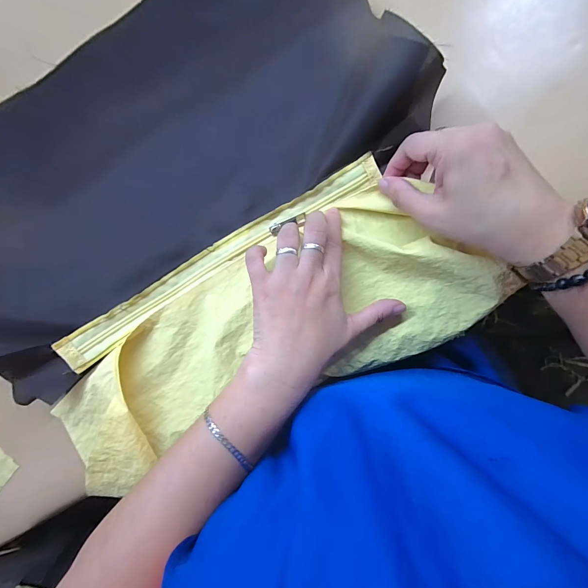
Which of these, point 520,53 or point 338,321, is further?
point 520,53

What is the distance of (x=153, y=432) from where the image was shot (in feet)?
0.954

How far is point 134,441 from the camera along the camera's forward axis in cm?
26.9

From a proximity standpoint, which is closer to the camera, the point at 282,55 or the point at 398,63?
the point at 398,63

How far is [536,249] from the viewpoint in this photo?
198mm

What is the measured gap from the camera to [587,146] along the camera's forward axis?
295mm

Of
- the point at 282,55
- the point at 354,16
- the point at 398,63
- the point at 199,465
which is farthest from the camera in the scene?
the point at 282,55

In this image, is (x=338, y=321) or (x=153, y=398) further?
(x=153, y=398)

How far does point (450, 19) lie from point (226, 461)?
1.475 ft

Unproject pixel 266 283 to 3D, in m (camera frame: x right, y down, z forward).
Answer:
(-0.022, -0.008, 0.239)

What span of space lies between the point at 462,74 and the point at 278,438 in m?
0.390

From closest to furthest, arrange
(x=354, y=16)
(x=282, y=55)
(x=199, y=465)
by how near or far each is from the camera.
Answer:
(x=199, y=465)
(x=354, y=16)
(x=282, y=55)

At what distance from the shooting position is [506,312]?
1.295ft

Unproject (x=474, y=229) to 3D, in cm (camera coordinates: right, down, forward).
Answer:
(12.7, -4.5, 20.9)

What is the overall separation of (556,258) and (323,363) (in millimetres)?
172

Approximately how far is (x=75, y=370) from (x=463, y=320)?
0.356 metres

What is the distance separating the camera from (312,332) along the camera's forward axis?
0.231 m

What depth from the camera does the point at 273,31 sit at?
0.315m

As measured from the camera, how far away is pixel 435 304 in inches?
10.67

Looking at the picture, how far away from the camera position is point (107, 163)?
32.6 cm

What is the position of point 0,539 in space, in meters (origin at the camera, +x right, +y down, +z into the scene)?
(-0.328, 0.275, 0.333)

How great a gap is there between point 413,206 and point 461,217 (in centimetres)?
3.8

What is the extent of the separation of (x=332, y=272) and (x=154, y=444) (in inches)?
9.44
